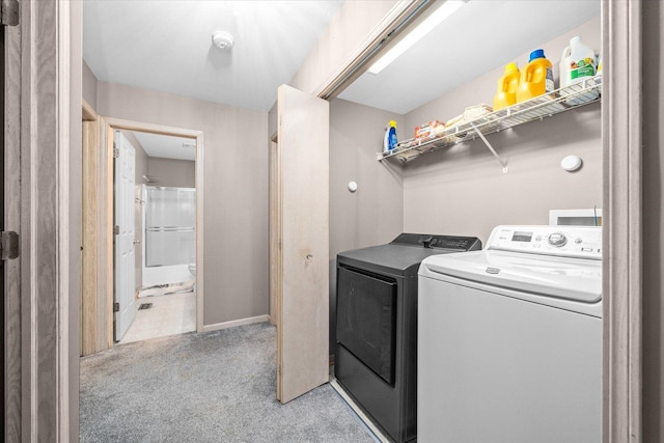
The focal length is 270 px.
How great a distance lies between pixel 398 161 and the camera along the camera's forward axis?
2494 mm

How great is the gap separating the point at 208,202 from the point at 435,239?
2158 mm

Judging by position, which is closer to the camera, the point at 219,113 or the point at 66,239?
the point at 66,239

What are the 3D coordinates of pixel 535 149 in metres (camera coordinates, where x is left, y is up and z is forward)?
(-1.21, 0.42, 1.61)

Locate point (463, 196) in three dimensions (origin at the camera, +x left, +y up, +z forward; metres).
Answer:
(-0.97, 0.18, 2.01)

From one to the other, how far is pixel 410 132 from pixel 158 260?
185 inches

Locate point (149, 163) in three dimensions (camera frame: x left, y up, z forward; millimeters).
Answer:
(3202, 1022, 4773)

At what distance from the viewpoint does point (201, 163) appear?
2.66 metres

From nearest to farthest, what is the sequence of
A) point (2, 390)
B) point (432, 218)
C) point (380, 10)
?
point (2, 390) < point (380, 10) < point (432, 218)

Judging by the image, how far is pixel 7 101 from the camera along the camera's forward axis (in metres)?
0.72

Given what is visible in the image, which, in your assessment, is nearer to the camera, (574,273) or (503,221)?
(574,273)

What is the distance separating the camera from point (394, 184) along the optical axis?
2.48 meters

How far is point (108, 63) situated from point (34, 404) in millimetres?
2312

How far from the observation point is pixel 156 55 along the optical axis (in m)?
1.97

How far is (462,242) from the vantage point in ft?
5.96

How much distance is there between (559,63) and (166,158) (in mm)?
5405

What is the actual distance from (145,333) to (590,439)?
126 inches

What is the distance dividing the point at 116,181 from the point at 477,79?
310 centimetres

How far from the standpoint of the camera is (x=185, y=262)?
513 cm

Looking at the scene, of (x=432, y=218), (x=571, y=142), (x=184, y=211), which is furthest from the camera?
(x=184, y=211)

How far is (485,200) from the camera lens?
187cm

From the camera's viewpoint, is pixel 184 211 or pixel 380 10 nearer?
pixel 380 10

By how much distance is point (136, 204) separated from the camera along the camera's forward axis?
4262 millimetres
